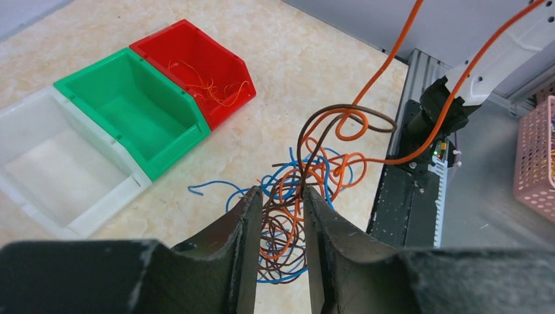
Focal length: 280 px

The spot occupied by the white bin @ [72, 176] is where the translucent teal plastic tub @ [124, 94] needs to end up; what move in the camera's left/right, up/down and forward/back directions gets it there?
Left 3.0 cm, down 13.6 cm, back 8.1 cm
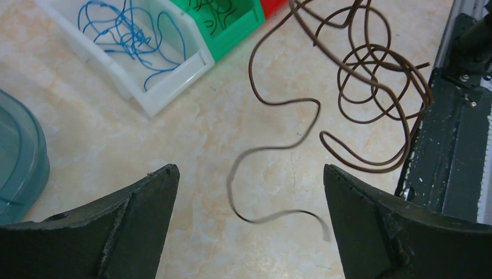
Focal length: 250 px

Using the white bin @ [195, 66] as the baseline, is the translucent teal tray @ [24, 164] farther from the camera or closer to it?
Closer
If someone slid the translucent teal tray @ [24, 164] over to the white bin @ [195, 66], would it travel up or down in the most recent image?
Up
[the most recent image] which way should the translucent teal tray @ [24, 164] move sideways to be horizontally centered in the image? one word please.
Right
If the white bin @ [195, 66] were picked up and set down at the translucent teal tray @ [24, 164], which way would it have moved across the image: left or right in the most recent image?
Left
